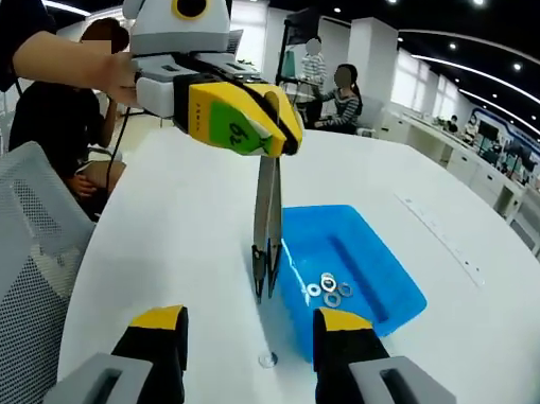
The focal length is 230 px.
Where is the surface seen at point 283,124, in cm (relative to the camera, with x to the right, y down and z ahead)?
(0.6, -3.2, 8.8)

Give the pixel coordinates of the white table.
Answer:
(199, 268)

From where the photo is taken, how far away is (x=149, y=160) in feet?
1.40

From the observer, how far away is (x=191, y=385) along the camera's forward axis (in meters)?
0.12

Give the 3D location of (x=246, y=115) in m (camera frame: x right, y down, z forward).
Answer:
(-0.008, -0.033, 0.079)

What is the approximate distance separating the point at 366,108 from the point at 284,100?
7.946 ft

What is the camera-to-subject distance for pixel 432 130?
2551 mm

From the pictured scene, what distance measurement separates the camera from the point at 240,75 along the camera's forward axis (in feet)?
0.38

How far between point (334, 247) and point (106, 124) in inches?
40.10

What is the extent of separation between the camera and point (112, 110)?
751 millimetres

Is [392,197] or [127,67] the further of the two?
[392,197]

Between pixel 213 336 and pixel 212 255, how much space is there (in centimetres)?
10.0

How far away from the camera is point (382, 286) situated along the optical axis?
21.1cm

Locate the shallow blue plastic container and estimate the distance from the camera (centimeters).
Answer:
[371, 255], 23.4 centimeters

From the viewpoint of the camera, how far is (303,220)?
0.865 feet

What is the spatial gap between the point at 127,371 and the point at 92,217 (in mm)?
824

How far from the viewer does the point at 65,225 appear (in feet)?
0.66

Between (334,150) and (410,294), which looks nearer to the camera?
(410,294)

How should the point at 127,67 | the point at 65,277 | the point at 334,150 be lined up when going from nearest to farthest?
the point at 127,67 → the point at 65,277 → the point at 334,150
